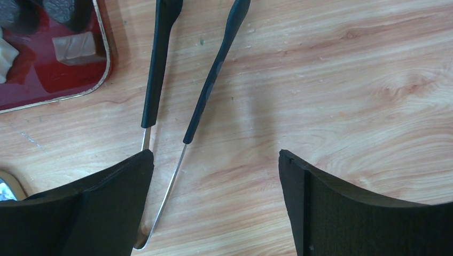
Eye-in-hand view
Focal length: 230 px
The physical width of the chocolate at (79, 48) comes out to 2.4 cm.
